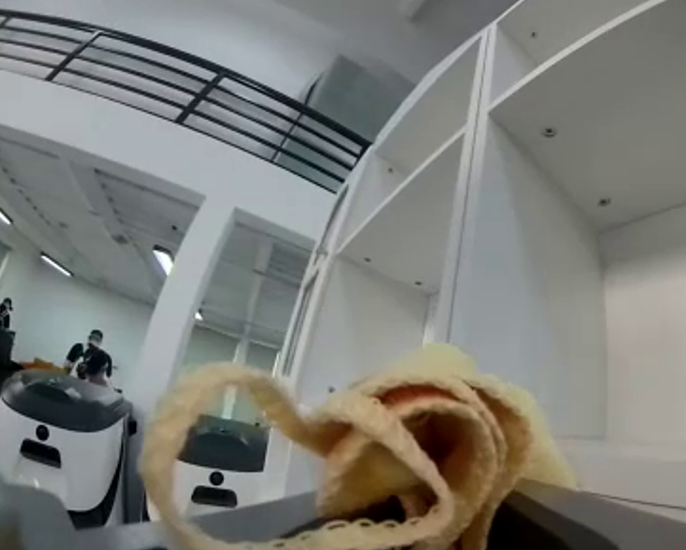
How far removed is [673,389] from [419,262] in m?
0.461

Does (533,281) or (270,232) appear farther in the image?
(270,232)

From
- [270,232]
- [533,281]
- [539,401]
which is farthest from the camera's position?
[270,232]

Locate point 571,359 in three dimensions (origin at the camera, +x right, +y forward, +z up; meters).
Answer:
(0.206, 0.197, -0.073)

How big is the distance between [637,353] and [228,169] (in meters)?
2.425

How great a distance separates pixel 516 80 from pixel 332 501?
0.468 meters

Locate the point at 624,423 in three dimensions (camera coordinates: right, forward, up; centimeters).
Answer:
(28.9, 17.5, -15.2)

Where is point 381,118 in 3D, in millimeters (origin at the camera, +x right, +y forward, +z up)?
(326, 3005, 1680)

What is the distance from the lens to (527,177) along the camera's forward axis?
9.60 inches

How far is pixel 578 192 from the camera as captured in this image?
0.876ft

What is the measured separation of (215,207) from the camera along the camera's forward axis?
204.1 cm

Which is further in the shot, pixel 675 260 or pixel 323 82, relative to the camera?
pixel 323 82

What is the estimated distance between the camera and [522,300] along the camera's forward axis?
0.191 m

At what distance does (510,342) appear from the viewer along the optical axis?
0.174 meters

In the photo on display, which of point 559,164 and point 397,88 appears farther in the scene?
point 397,88

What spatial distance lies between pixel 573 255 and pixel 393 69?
10.180 feet

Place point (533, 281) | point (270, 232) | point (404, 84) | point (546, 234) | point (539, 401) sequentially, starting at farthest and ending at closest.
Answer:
point (404, 84) > point (270, 232) > point (546, 234) > point (533, 281) > point (539, 401)

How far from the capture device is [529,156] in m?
0.257

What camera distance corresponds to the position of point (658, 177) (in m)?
0.189

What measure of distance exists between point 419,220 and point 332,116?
9.328 feet

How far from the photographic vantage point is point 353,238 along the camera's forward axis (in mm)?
542

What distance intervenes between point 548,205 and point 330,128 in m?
2.906

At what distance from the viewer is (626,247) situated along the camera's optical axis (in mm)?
252
